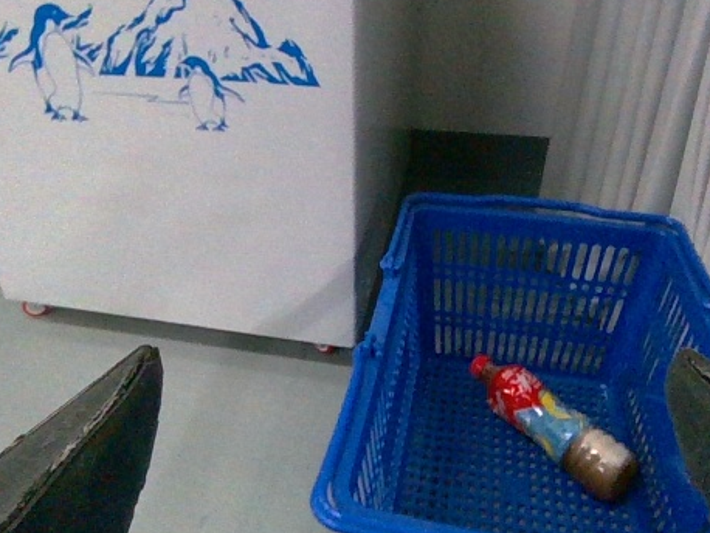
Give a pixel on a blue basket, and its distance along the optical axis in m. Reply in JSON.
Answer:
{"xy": [366, 366], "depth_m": 0.521}

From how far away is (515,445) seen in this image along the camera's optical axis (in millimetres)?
731

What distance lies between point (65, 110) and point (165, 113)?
0.383ft

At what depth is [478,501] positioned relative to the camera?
67.4cm

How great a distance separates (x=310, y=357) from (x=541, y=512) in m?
0.359

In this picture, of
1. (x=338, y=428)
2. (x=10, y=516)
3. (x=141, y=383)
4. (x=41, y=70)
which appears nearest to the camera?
(x=10, y=516)

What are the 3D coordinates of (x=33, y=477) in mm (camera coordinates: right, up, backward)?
(-37, -24, -72)

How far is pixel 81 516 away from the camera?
79mm

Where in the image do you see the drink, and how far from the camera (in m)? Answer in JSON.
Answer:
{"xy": [552, 428], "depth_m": 0.684}

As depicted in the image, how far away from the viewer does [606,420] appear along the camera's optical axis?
732mm

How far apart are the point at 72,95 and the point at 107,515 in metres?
0.669

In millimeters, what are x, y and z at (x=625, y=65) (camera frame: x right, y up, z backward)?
(386, 287, -860)

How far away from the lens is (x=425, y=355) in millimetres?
807

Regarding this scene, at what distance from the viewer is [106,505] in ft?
0.278

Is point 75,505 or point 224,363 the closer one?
point 75,505

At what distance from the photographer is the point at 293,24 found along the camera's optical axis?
57.8 cm

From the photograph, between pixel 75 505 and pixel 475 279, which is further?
pixel 475 279

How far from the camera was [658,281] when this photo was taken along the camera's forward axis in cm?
60.0

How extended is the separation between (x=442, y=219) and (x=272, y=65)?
0.824 feet
